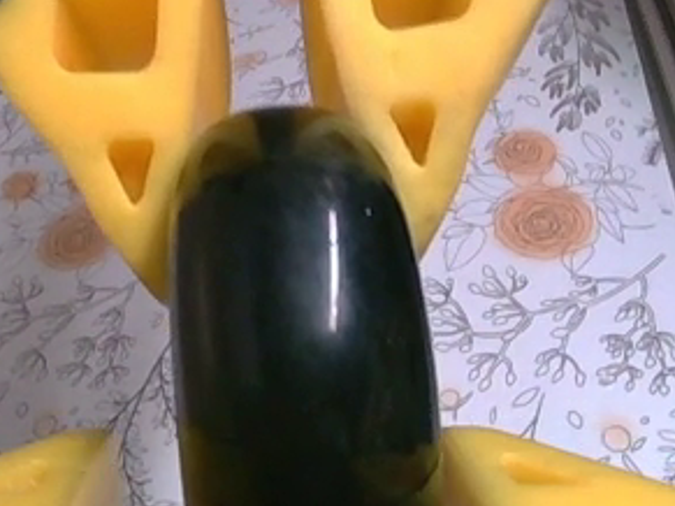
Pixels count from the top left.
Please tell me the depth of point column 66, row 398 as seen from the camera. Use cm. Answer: 34.9 centimetres.
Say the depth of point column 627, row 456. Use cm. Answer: 30.3 centimetres.
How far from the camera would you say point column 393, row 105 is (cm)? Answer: 8.8 centimetres.
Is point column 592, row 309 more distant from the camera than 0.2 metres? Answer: Yes.
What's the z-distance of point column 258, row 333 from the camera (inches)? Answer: 2.8 inches.
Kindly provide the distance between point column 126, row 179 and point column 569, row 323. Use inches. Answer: 10.7 inches.
